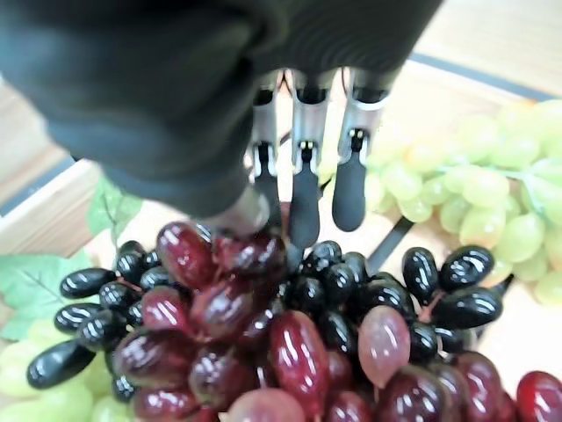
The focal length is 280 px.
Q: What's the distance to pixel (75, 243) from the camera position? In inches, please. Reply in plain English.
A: Pixel (75, 243) appears at a camera distance of 9.7 in.
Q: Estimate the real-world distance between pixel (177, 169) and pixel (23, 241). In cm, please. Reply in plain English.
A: Between pixel (177, 169) and pixel (23, 241), the distance is 23.0 cm.
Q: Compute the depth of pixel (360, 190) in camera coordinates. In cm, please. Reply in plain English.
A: Pixel (360, 190) has a depth from the camera of 12.6 cm.
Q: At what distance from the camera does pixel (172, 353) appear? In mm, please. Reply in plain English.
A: From the lens, pixel (172, 353) is about 111 mm away.
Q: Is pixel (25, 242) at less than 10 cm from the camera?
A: No
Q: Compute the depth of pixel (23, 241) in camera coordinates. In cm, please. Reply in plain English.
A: In this image, the depth of pixel (23, 241) is roughly 21.7 cm.
